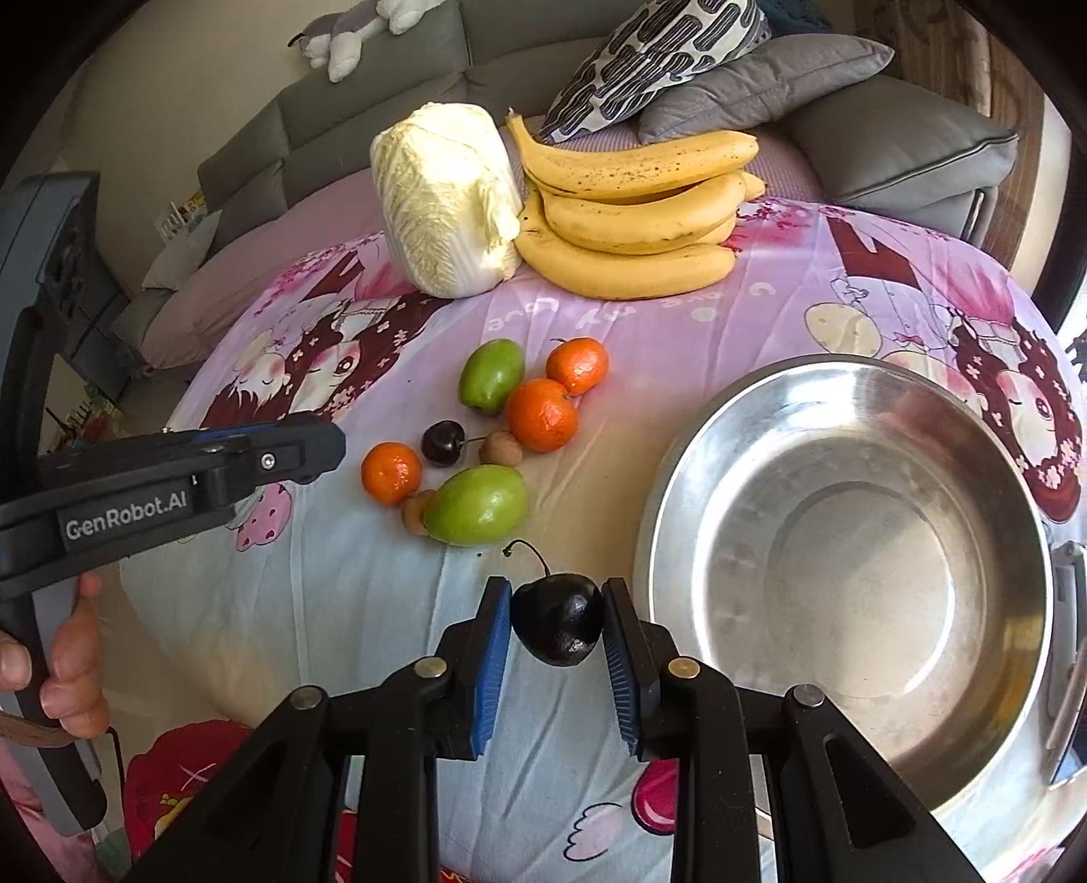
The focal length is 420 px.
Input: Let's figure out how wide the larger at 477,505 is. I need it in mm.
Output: 37mm
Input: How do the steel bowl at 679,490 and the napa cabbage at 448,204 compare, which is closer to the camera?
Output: The steel bowl
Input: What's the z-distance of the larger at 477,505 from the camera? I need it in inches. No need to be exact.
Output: 8in
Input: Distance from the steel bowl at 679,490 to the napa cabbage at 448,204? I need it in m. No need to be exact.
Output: 0.23m
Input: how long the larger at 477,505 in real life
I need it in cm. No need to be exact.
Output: 5cm
